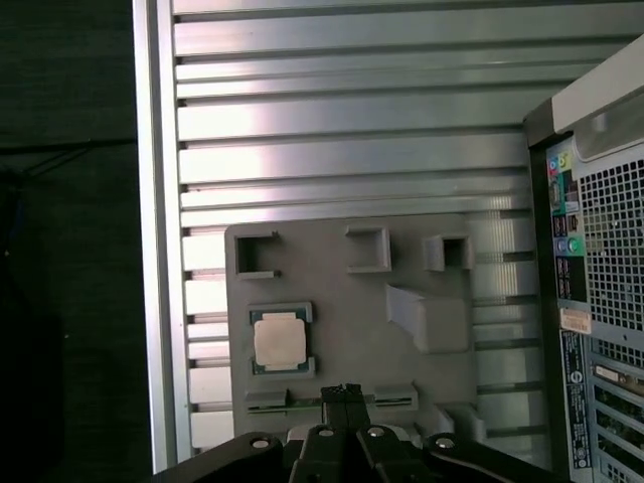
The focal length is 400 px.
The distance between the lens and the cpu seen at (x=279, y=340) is 33.9 centimetres.
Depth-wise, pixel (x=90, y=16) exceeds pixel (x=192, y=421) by 88.0 centimetres.
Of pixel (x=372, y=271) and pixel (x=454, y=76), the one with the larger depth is pixel (x=454, y=76).
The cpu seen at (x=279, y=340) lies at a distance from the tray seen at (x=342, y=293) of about 6.9 centimetres.
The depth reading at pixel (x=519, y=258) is 36.7 centimetres.
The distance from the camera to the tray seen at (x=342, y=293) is 35.7 centimetres.
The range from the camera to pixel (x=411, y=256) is 35.9 centimetres.
